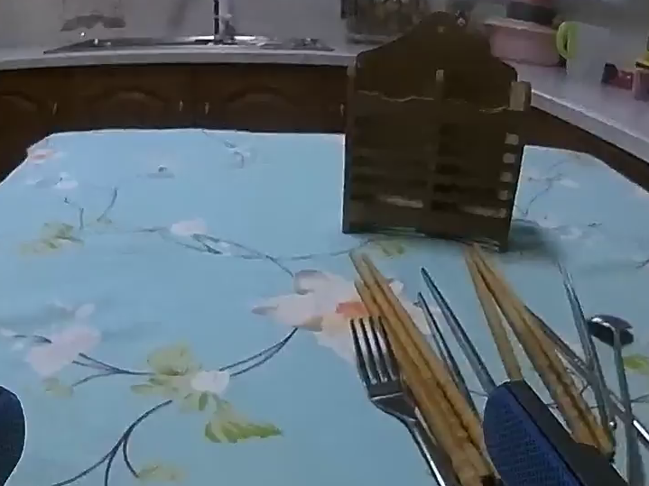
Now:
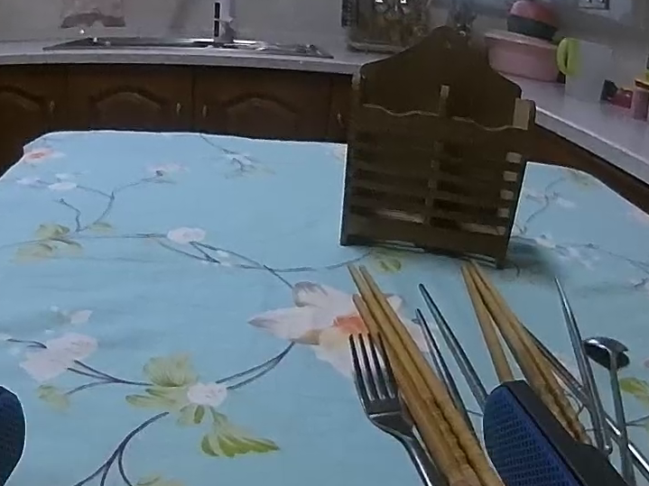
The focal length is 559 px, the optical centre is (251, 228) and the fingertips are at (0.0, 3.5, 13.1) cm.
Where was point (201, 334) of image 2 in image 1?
[203, 323]
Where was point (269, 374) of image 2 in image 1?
[271, 360]
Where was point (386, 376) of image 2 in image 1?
[388, 359]
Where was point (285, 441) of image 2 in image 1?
[287, 425]
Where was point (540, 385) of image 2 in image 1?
[543, 365]
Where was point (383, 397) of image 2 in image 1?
[385, 379]
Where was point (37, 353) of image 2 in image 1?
[41, 347]
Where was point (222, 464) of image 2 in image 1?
[225, 450]
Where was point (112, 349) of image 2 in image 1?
[115, 341]
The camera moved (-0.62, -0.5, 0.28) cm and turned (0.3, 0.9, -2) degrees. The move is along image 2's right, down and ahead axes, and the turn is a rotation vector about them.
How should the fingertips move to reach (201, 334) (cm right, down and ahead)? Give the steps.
In image 1: (203, 323)
Lens distortion: small
With the camera's turn undone = (203, 323) rotated by (-0.3, -0.9, 2) degrees = (191, 324)
Parallax in x = 191 - 201 = -10 px
Pixels from centre = 191 - 251 = -60 px
Depth = (focal length * move right - pixels from centre * move ahead) / parallax = (559 * (-0.62) - (-60) * 0.28) / (-10) = (-346.58 - (-16.8)) / (-10) = -329.78 / (-10) = 33.0 cm
Right of the camera = (x - centre x) * depth / focal length = (201 - 251) * 33.0 / 559 = -3.0 cm
Down from the camera = (y - centre y) * depth / focal length = (334 - 228) * 33.0 / 559 = 6.3 cm
From the fingertips = (right, down, depth) - fingertips = (-3.0, 6.3, 33.0) - (0.0, 3.5, 13.1) = (-3.0, 2.8, 19.9) cm
Between the fingers? no
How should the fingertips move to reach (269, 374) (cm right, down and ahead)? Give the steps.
In image 1: (271, 360)
Lens distortion: too large to triangulate
Depth by eye: about 29.1 cm
Right of the camera: about 0.9 cm
Down from the camera: about 7.8 cm
From the fingertips = (right, down, depth) - fingertips = (0.9, 7.8, 29.1) - (0.0, 3.5, 13.1) = (0.9, 4.3, 16.0) cm
Between the fingers? no
